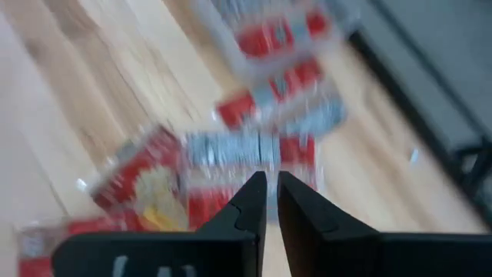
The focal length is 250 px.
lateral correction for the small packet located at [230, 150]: left
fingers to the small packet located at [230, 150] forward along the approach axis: 7 inches
